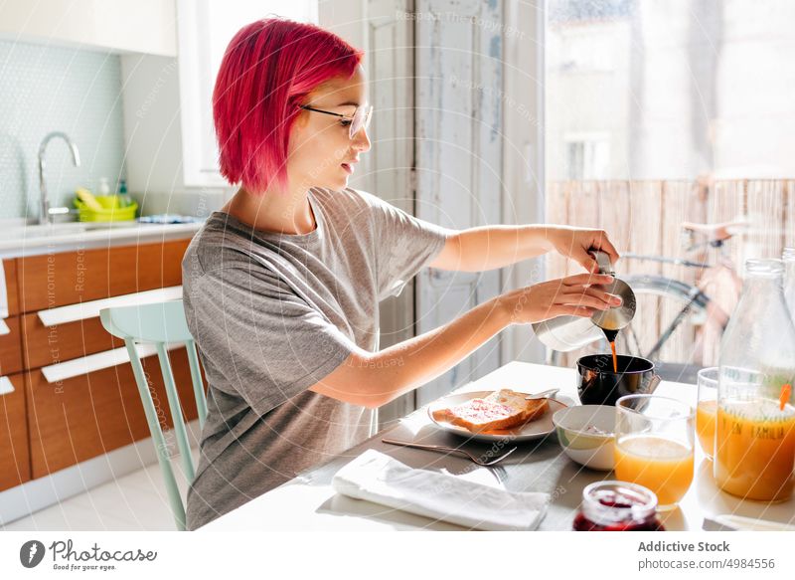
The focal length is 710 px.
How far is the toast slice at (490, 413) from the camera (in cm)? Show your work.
Endpoints: (430, 415), (549, 398)
Physical size ≈ 14.0 cm
Size in pixels = sqrt((549 - 430)^2 + (415 - 398)^2) = 120 px
Distance from the camera = focal length * physical size / size in pixels = 710 * 14.0 / 120 = 82.8 cm
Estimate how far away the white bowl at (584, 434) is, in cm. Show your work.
Endpoints: (594, 405), (594, 470)
Physical size ≈ 6.7 cm
Size in pixels = 470 - 405 = 65 px
Distance from the camera = focal length * physical size / size in pixels = 710 * 6.7 / 65 = 73.2 cm
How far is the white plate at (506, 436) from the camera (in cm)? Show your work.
Endpoints: (429, 406), (567, 406)
Physical size ≈ 15.8 cm
Size in pixels = 567 - 429 = 138 px
Distance from the camera = focal length * physical size / size in pixels = 710 * 15.8 / 138 = 81.3 cm
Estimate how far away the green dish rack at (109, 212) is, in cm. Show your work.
Endpoints: (75, 210), (138, 207)
Physical size ≈ 21.3 cm
Size in pixels = sqrt((138 - 75)^2 + (210 - 207)^2) = 63 px
Distance from the camera = focal length * physical size / size in pixels = 710 * 21.3 / 63 = 240.0 cm
